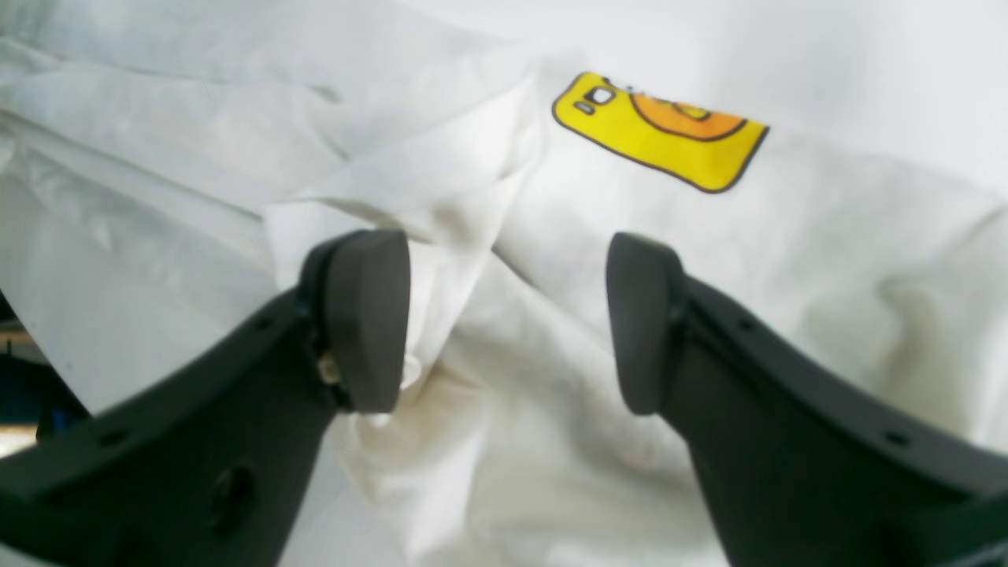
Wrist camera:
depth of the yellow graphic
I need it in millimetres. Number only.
170
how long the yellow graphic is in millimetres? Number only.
82
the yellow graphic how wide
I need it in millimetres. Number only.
27
